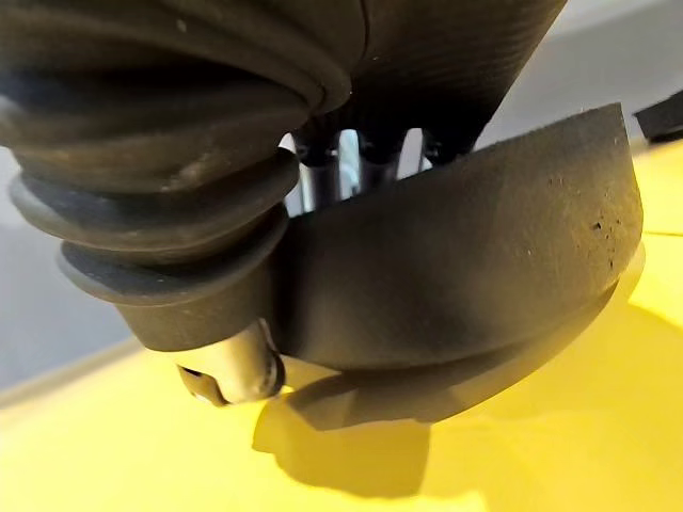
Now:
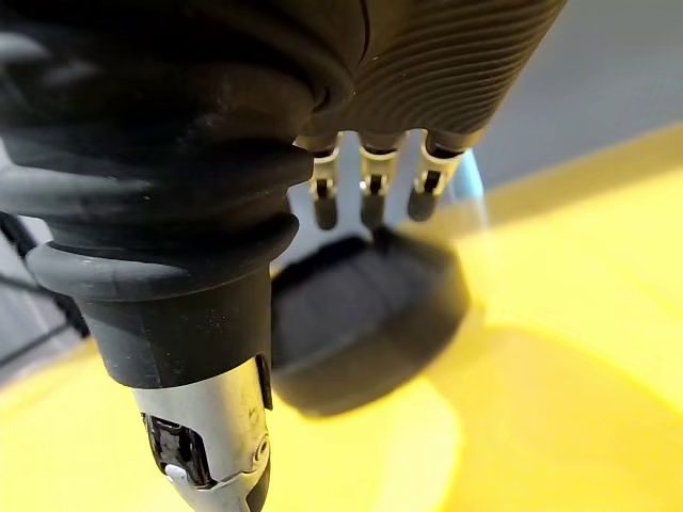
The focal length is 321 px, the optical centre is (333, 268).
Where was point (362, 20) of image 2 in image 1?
on the gripper
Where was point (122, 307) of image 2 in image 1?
on the gripper
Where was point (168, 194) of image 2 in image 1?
on the gripper
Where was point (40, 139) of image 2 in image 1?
on the gripper
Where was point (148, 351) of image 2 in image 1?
on the gripper
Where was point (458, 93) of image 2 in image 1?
on the gripper
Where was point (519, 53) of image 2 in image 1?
on the gripper
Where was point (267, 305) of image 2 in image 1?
on the gripper
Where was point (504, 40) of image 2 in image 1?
on the gripper
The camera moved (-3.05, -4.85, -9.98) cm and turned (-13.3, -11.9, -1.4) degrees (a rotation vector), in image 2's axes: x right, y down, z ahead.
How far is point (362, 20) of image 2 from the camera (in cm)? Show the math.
Same point in image 1: it moves with the camera, so can't triangulate
Depth by eye: about 5.7 cm
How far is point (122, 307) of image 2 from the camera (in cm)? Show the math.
Same point in image 1: it moves with the camera, so can't triangulate
Depth by eye: about 6.4 cm
